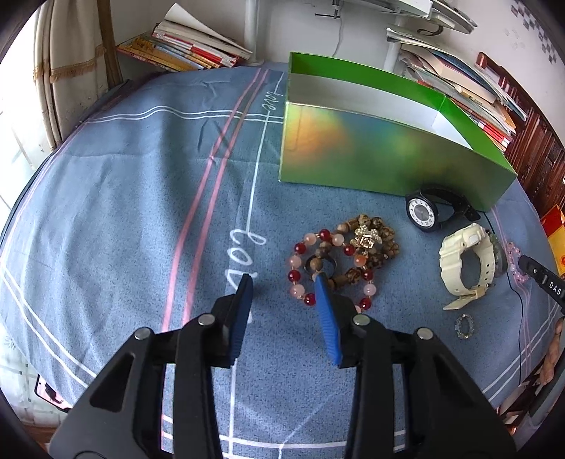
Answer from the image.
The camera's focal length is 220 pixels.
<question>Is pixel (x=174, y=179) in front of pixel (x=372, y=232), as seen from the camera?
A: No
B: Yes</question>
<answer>A</answer>
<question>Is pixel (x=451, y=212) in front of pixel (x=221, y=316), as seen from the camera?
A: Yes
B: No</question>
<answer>B</answer>
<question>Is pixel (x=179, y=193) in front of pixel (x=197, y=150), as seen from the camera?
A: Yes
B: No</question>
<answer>A</answer>
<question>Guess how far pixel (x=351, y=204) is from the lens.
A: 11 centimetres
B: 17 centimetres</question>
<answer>B</answer>
